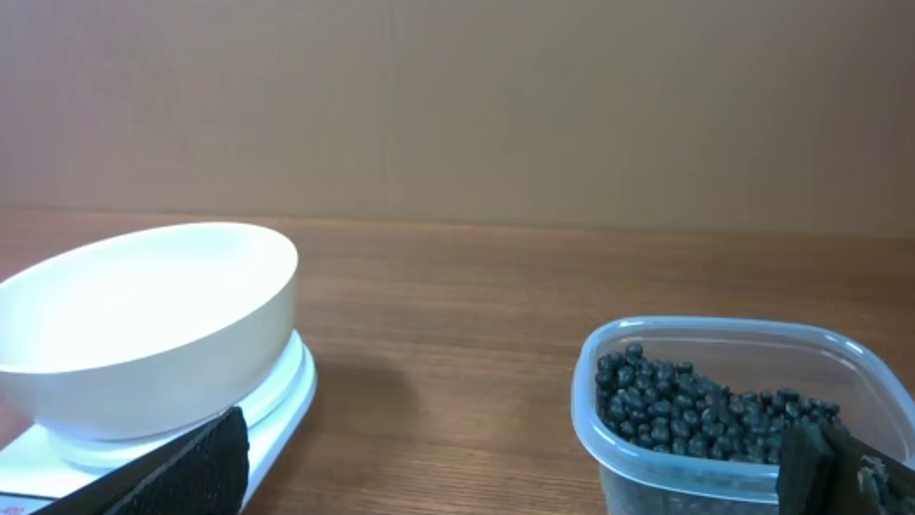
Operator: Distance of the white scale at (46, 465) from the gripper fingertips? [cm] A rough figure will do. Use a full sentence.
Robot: The distance separating the white scale at (46, 465) from the fingertips is 34 cm.
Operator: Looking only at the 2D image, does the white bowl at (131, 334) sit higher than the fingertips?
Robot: Yes.
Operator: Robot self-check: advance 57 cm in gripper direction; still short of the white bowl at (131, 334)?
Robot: no
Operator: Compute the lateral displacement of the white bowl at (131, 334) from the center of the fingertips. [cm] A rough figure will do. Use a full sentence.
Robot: To line the gripper up with the white bowl at (131, 334), it needs to move 26 cm to the left.
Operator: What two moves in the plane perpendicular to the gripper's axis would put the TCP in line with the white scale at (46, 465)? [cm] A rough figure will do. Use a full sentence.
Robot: The in-plane displacement from the gripper axis to the white scale at (46, 465) amounts to 26 cm to the left and 17 cm down.
